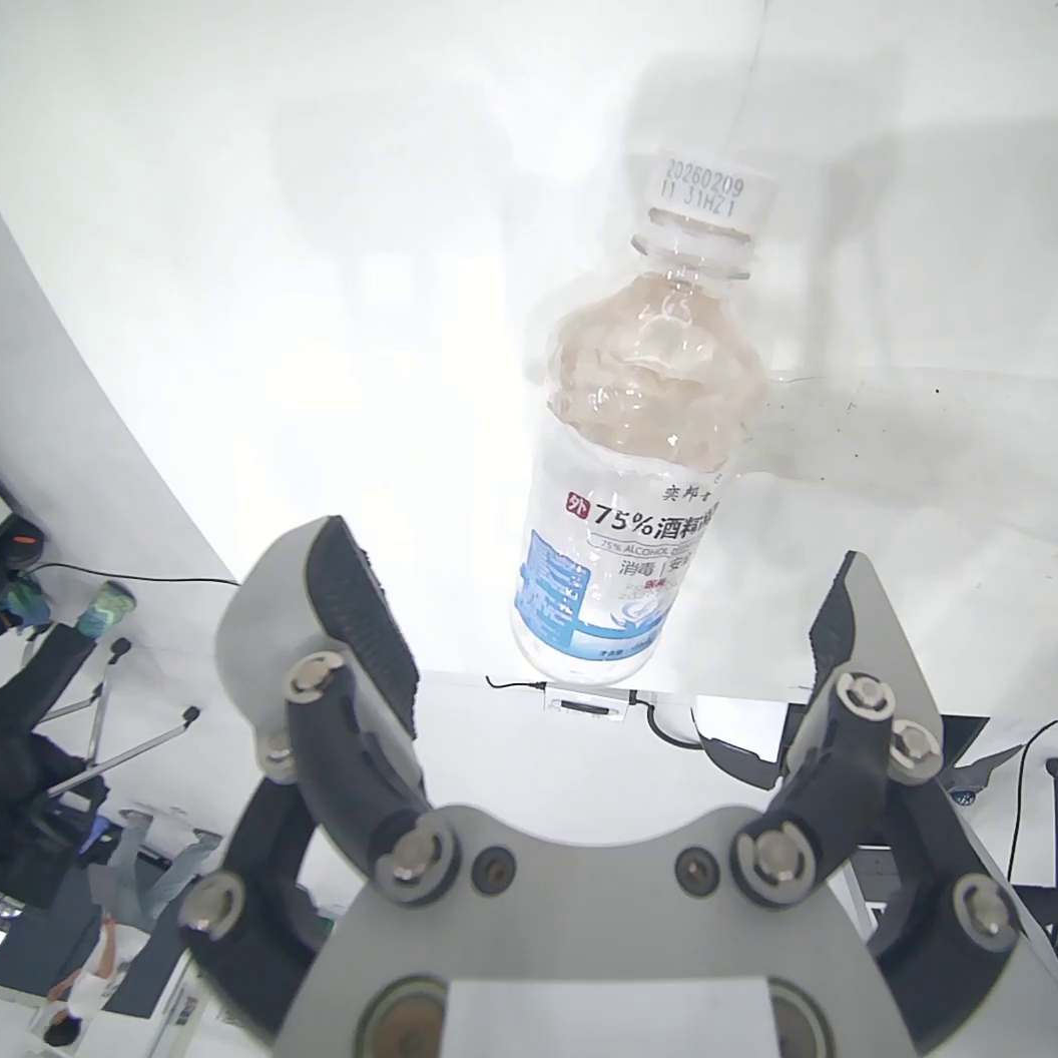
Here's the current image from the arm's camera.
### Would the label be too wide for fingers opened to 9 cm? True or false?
False.

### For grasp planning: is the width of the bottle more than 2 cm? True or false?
True.

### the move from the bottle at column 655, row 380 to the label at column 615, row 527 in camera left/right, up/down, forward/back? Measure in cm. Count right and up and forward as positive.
-1.0, -3.8, 1.6

